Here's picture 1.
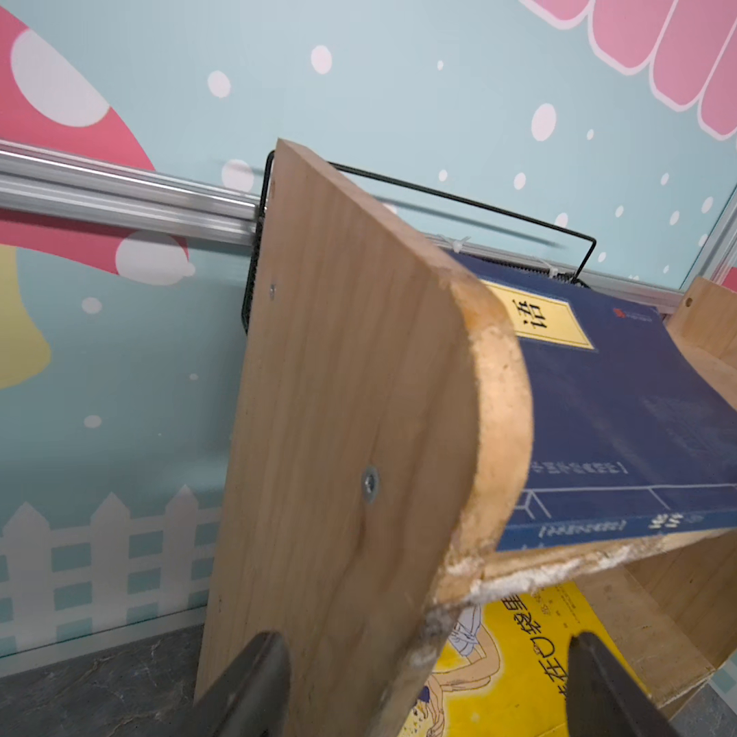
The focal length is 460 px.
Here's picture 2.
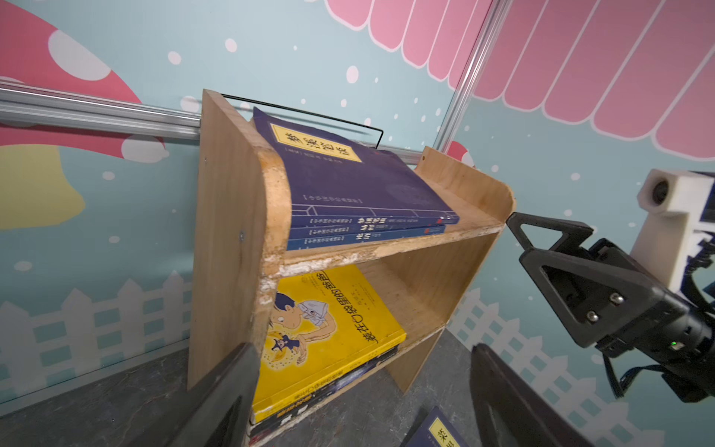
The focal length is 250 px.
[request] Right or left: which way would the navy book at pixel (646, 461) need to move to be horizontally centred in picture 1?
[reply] Left
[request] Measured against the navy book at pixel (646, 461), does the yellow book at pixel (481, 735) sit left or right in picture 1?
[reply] Left
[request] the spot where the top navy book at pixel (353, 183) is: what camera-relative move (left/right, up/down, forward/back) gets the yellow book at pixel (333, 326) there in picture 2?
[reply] Right by 0.029 m, up by 0.159 m and back by 0.107 m
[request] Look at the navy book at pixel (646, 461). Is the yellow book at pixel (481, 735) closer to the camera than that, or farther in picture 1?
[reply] Farther
